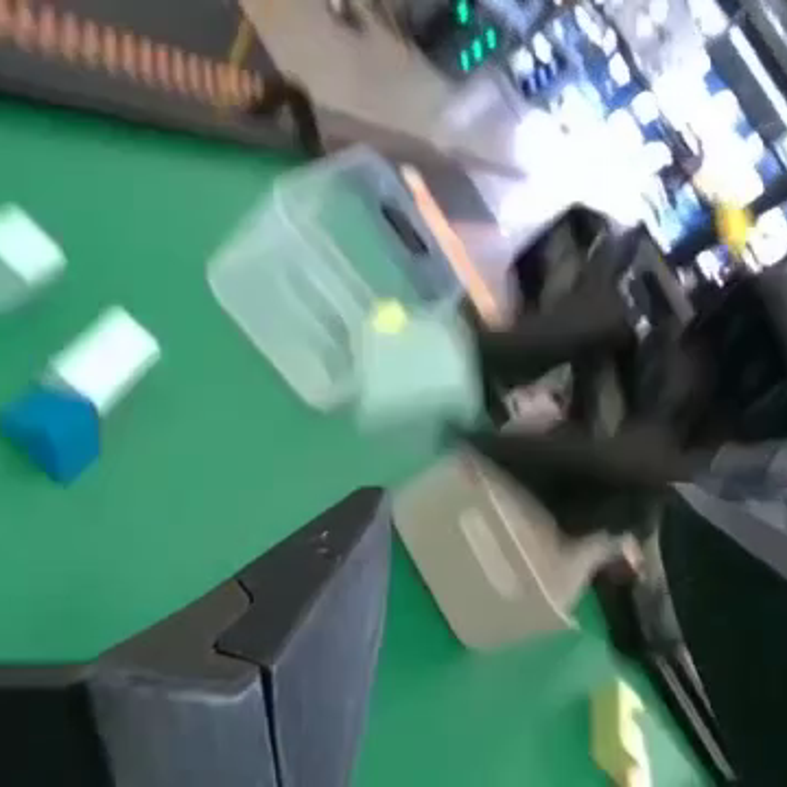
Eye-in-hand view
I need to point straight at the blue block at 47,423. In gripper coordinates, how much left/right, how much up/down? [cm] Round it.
19 cm to the left, 6 cm down
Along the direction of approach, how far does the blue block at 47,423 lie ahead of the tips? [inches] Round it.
approx. 8 in
